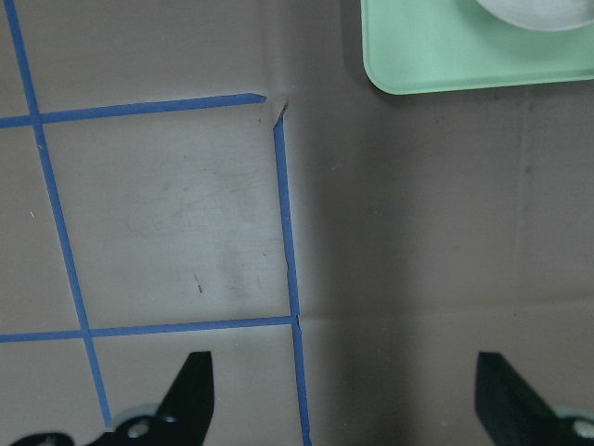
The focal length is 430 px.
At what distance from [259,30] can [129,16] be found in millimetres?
121

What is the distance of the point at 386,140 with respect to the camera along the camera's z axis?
42.3cm

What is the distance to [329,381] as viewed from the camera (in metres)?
0.494

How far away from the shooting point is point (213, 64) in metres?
0.407

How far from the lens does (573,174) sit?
16.82 inches

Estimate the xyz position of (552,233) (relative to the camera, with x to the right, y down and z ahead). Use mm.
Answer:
(260, 12, 443)

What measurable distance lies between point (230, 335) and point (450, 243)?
259 mm

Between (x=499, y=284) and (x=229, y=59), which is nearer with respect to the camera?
(x=229, y=59)

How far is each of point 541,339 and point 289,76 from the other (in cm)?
39.2

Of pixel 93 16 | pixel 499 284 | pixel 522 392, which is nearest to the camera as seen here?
pixel 522 392

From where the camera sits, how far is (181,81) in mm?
412

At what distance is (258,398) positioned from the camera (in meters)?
0.502

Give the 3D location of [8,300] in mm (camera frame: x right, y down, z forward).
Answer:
(-325, 87, 475)

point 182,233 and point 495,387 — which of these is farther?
point 182,233

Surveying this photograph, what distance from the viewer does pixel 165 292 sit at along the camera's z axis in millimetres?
469

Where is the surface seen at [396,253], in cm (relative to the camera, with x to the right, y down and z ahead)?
(10.1, 3.3, 45.2)

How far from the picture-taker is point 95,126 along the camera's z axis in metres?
0.424

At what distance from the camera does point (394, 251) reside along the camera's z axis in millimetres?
452

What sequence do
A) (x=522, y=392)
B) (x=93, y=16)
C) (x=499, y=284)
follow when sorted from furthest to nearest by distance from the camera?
1. (x=499, y=284)
2. (x=93, y=16)
3. (x=522, y=392)

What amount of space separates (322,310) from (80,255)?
0.878 feet

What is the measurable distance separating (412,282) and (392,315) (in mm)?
43

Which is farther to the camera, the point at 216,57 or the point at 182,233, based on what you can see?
the point at 182,233

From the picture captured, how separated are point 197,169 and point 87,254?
0.153m
